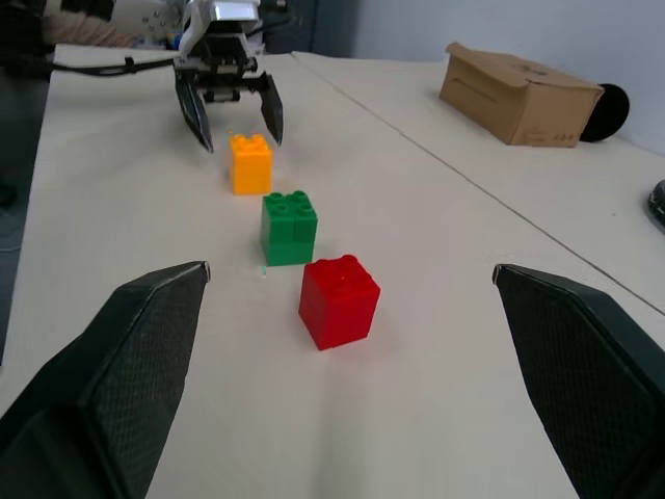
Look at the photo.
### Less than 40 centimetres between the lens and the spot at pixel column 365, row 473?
Yes

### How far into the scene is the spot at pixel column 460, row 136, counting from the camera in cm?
About 53.4 centimetres

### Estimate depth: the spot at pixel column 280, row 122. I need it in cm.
About 38.6 centimetres

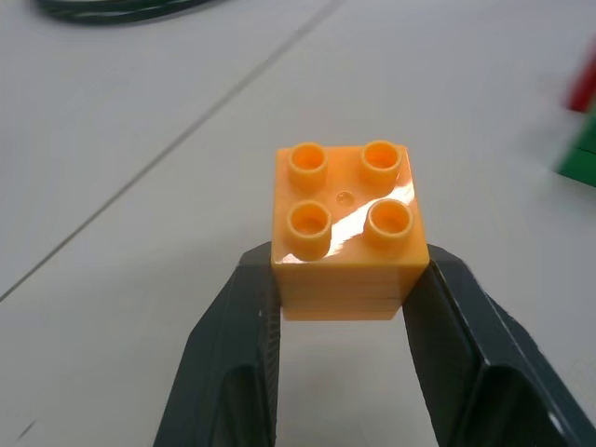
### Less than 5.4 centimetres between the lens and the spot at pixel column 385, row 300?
No

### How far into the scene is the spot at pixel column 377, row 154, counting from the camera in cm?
About 8.7 centimetres

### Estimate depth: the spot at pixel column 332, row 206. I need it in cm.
About 8.3 centimetres

